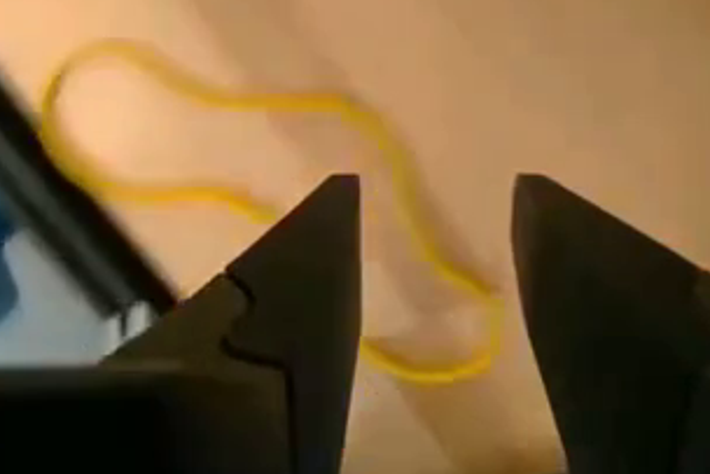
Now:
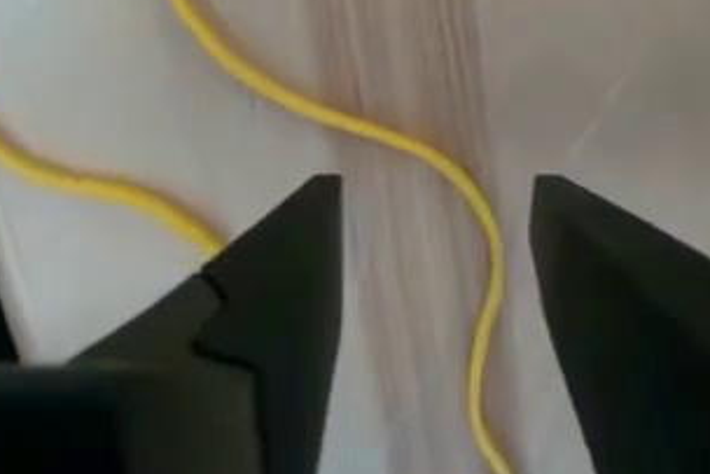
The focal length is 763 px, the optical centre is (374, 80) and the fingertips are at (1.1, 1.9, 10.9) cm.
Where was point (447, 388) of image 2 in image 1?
[409, 244]
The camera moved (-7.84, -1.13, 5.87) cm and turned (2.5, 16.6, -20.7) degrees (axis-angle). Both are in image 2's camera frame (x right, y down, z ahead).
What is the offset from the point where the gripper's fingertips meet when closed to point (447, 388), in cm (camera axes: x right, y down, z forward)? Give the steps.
In image 1: (409, 244)
Lens distortion: small
Without the rotation = (409, 244) rotated by (-2.5, -16.6, 20.7) degrees = (117, 247)
Disparity in x = 117 - 447 = -330 px
Pixels from centre = 117 - 374 = -257 px
Depth = (focal length * move right - pixels from centre * move ahead) / disparity = (763 * (-7.84) - (-257) * 5.87) / (-330) = (-5981.92 - (-1508.59)) / (-330) = -4473.33 / (-330) = 13.6 cm
Right of the camera = (x - centre x) * depth / focal length = (447 - 374) * 13.6 / 763 = 1.3 cm
Down from the camera = (y - centre y) * depth / focal length = (388 - 80) * 13.6 / 763 = 5.5 cm
From the fingertips = (right, down, depth) - fingertips = (1.3, 5.5, 13.6) - (1.1, 1.9, 10.9) = (0.2, 3.6, 2.7) cm
Between the fingers? no
